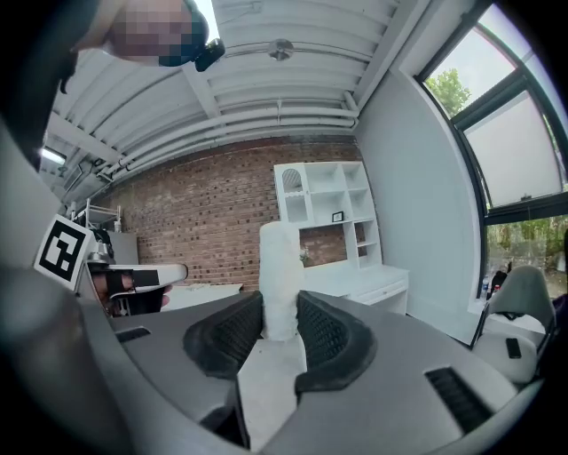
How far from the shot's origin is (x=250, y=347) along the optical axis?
8.3 centimetres

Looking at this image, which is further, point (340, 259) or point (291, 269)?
point (340, 259)

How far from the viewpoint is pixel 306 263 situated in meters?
1.378

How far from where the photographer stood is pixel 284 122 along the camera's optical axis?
1.245 m

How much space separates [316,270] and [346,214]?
63.6 centimetres

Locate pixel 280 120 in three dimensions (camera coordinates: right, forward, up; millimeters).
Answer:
(-27, 1224, 1121)

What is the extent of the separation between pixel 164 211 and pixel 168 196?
0.184 metres

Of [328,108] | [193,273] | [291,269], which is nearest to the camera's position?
[291,269]

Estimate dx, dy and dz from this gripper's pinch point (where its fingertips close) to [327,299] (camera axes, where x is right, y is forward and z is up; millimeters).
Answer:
(39, -21, 0)

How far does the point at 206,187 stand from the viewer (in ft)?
4.607

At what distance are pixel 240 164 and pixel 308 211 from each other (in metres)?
0.971

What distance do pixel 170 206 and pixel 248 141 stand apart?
1.258m

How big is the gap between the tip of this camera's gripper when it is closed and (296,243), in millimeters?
42

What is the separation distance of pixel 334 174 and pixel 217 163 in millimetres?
1345

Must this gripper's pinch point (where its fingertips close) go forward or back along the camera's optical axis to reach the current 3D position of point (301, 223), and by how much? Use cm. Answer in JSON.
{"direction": "forward", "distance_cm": 100.9}

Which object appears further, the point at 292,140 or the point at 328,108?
the point at 292,140

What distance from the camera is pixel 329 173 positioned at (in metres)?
1.382

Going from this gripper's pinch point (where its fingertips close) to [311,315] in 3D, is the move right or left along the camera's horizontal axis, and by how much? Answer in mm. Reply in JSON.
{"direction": "right", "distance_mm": 27}

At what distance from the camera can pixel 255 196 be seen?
142.2 centimetres

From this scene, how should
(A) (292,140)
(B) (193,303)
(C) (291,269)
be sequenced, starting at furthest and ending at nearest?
(A) (292,140), (B) (193,303), (C) (291,269)

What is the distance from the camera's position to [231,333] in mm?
63

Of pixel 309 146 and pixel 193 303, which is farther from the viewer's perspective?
pixel 309 146

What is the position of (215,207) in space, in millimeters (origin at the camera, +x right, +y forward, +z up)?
(-748, 1390, 193)

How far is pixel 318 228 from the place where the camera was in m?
1.417

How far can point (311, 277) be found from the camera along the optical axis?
1160 millimetres

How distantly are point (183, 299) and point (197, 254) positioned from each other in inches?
21.07

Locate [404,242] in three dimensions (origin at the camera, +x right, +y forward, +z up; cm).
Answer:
(119.7, 104.5, -17.0)
